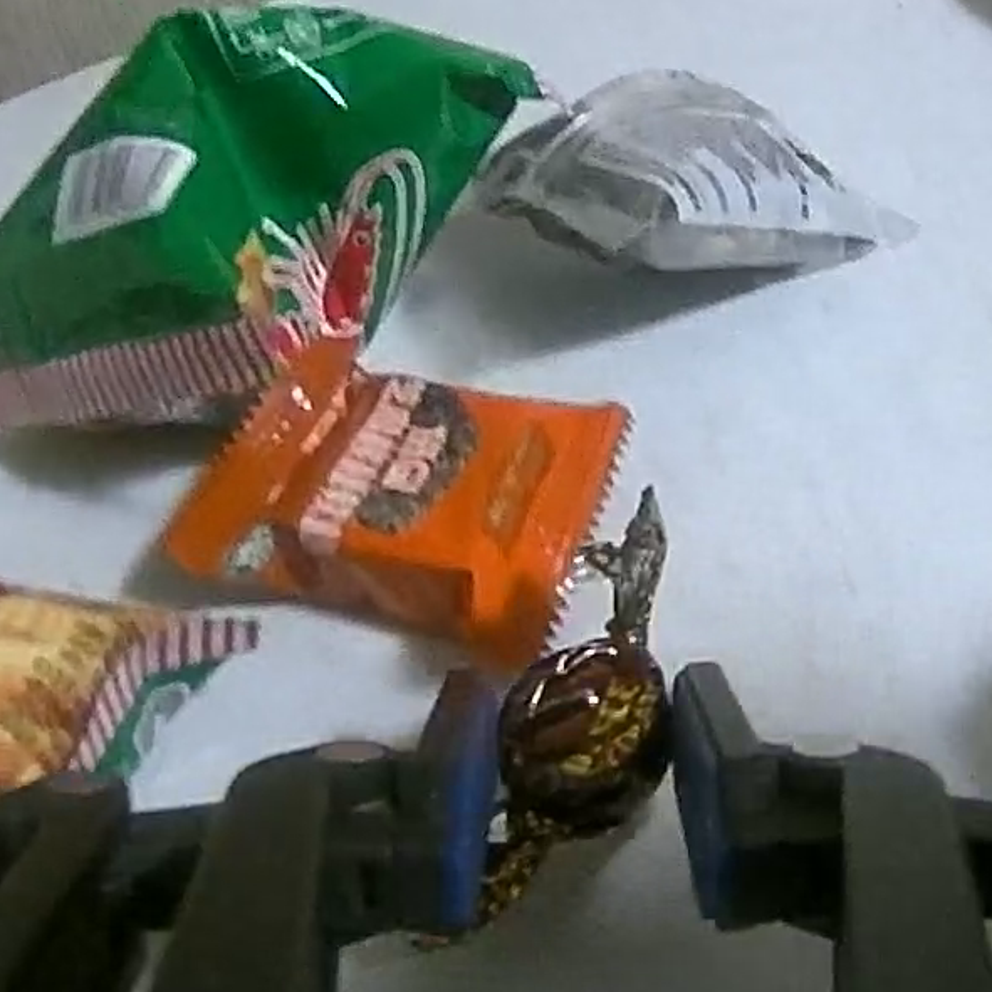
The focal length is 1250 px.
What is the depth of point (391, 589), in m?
0.20
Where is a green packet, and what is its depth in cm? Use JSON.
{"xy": [167, 297], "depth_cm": 20.3}
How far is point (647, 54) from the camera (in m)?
0.36
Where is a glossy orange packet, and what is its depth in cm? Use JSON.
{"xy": [418, 502], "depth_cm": 20.0}
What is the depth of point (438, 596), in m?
0.20
